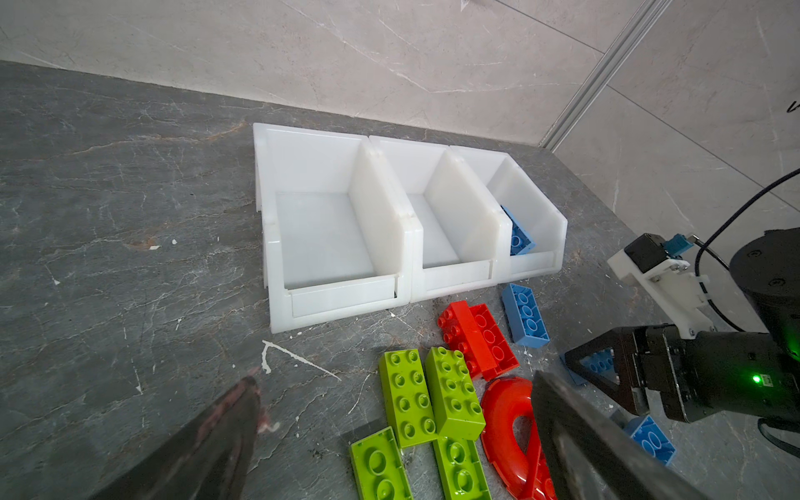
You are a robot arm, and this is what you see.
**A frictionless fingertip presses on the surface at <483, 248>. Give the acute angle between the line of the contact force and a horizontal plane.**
1 degree.

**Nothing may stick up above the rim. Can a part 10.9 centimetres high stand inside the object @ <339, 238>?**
Nope.

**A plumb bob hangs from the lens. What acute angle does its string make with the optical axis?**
45 degrees.

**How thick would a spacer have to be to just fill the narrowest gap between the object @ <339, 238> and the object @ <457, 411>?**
4.4 centimetres.

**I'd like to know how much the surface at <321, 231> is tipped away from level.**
3 degrees.

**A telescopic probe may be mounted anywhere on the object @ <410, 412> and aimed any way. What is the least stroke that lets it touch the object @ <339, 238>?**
3.4 centimetres.

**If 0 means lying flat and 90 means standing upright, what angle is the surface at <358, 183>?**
88 degrees.

